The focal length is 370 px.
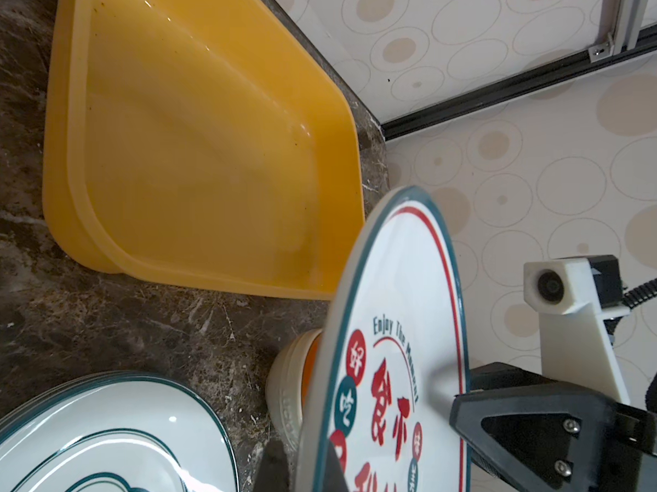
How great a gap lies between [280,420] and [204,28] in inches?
13.51

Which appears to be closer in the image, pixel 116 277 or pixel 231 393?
pixel 116 277

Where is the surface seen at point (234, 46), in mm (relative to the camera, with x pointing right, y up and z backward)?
(-95, 185, -362)

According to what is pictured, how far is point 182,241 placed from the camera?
0.294 metres

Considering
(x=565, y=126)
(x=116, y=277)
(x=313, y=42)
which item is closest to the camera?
(x=116, y=277)

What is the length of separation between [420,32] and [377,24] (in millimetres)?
78

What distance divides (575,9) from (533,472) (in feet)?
2.274

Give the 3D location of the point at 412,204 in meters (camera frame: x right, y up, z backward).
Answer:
(0.033, 0.016, -0.153)

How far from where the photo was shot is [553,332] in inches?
10.04

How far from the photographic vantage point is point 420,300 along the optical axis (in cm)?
18.5

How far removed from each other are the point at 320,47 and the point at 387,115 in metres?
0.261

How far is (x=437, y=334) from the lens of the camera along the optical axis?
8.03 inches

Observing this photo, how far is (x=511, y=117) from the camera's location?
2.595 ft

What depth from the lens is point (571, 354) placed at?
246mm

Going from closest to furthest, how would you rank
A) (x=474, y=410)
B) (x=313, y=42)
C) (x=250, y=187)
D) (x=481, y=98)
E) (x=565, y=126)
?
(x=474, y=410) < (x=250, y=187) < (x=313, y=42) < (x=565, y=126) < (x=481, y=98)

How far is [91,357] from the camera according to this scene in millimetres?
226

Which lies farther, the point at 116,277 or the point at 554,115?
the point at 554,115

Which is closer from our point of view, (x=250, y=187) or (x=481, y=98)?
(x=250, y=187)

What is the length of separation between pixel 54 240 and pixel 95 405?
99 mm

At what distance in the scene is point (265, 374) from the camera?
0.371m

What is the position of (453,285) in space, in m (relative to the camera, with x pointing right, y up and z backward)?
(0.068, -0.021, -0.212)

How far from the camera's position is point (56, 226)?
19.4 cm

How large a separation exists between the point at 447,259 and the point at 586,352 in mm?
115
